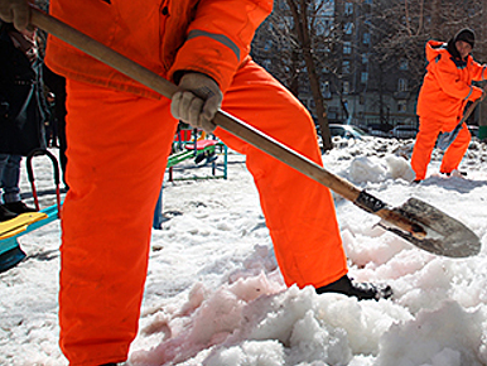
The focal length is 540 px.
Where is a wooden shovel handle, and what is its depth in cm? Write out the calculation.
Position in the image: (170, 90)
Edges: (32, 14), (357, 196)
Apparent span = √((357 - 32)² + (196 - 14)²) = 372 px
Real span ≈ 100.3 cm
Depth = focal length × real span / apparent span = 540 × 100.3 / 372 = 145.6 cm
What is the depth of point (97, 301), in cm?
144.8
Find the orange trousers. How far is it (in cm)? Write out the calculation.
Position in the image: (133, 196)
Edges: (62, 256), (314, 135)
Apparent span = √((314 - 62)² + (256 - 135)²) = 280 px
Real span ≈ 77.5 cm
Depth = focal length × real span / apparent span = 540 × 77.5 / 280 = 149.5 cm
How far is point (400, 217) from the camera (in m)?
1.758
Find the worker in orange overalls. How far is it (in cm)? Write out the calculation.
Position in the image: (447, 100)
Edges: (420, 181), (464, 29)
Apparent span = √((464 - 420)² + (181 - 29)²) = 158 px
Real span ≈ 139.4 cm
Depth = focal length × real span / apparent span = 540 × 139.4 / 158 = 476.4 cm
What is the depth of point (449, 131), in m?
4.854
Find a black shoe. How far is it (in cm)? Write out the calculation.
Position in the image: (357, 289)
Edges: (316, 289), (393, 293)
Apparent span = √((393 - 316)² + (293 - 289)²) = 77 px
Real span ≈ 25.3 cm
Depth = focal length × real span / apparent span = 540 × 25.3 / 77 = 177.4 cm
